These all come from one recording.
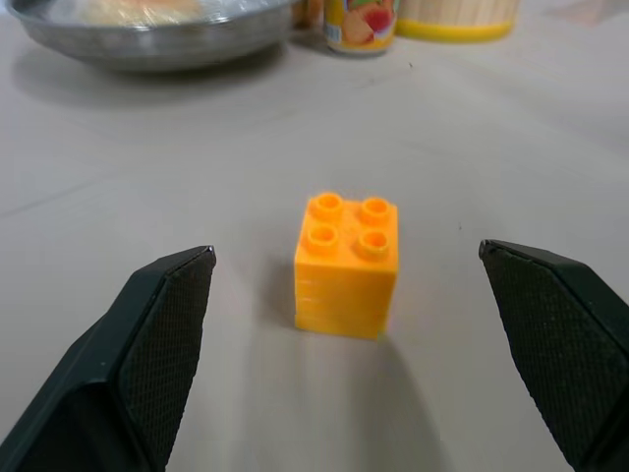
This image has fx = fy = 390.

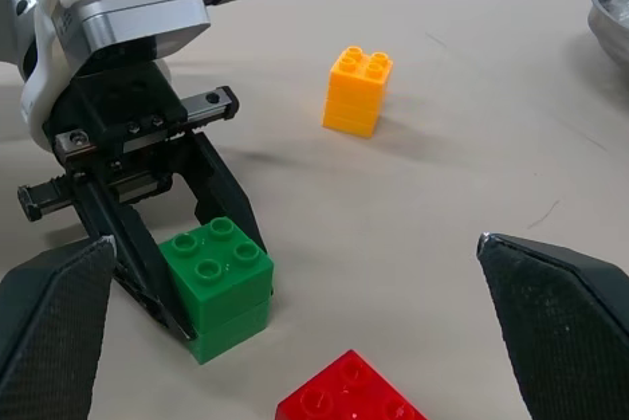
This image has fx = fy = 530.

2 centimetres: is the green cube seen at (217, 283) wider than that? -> Yep.
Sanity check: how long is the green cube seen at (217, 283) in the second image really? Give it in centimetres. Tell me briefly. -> 4.6 centimetres.
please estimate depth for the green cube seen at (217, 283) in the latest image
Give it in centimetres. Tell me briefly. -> About 17.6 centimetres from the camera.
